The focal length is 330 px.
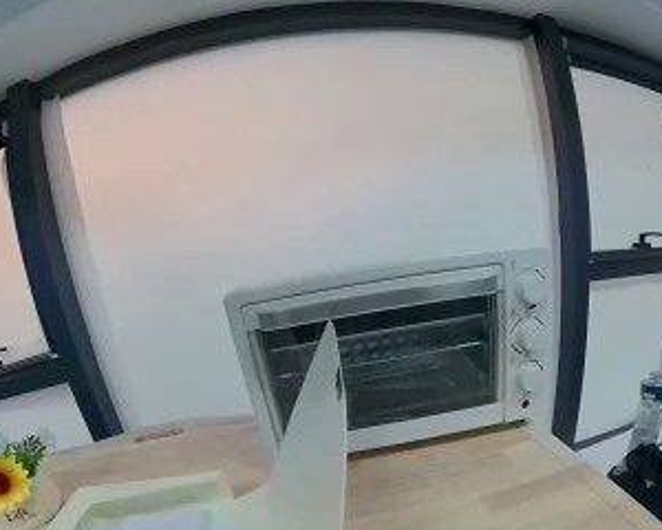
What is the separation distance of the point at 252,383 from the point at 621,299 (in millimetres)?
1380

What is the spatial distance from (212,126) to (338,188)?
1.286ft

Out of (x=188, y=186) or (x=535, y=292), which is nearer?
(x=535, y=292)

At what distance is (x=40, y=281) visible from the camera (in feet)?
2.62

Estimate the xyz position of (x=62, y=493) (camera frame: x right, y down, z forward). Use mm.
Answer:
(-492, 364, 399)

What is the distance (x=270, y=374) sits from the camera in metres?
0.39

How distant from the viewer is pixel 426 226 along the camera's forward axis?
1.00 metres

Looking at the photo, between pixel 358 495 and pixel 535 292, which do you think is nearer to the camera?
pixel 358 495

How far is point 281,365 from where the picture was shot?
39.0 centimetres

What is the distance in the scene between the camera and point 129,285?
91.6 cm

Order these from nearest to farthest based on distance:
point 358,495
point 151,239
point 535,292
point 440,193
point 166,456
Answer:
1. point 358,495
2. point 535,292
3. point 166,456
4. point 151,239
5. point 440,193

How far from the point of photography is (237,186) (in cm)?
94.3

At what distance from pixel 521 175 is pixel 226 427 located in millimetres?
1137

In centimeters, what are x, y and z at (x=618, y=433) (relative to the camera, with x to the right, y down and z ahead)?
(132.9, 66.8, 107.1)

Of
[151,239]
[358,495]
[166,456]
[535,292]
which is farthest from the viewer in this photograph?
[151,239]

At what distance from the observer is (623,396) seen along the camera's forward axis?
3.520 feet

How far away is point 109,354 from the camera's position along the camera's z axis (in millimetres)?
909

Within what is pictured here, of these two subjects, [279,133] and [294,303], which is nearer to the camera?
[294,303]

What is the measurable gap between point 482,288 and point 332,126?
747 mm

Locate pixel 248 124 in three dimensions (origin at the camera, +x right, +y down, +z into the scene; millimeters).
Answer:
(-227, -399, 941)

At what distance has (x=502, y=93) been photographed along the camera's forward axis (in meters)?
1.02

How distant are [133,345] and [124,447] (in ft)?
1.39

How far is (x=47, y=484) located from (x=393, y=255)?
3.218 ft
